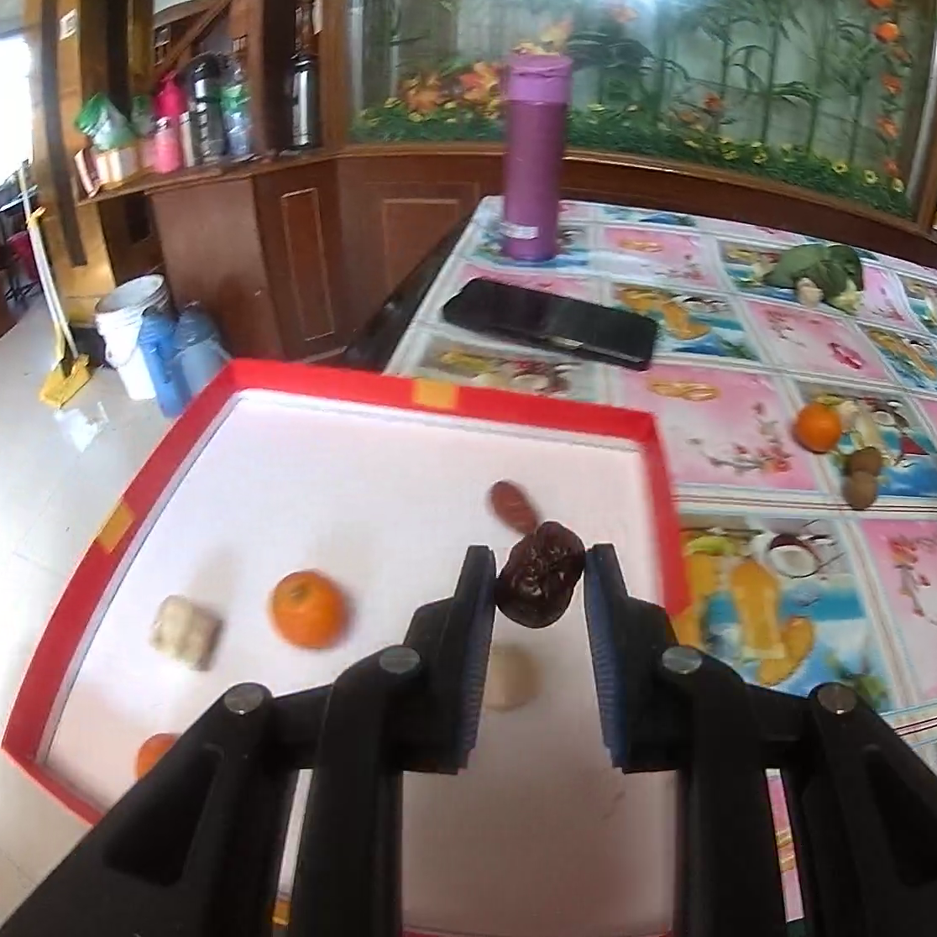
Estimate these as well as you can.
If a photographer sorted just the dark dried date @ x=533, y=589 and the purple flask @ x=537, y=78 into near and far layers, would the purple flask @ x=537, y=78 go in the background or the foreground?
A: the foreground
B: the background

B: the background

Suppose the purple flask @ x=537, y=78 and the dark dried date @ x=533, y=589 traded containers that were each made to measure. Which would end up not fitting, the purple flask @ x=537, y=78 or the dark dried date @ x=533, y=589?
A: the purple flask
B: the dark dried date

A: the purple flask

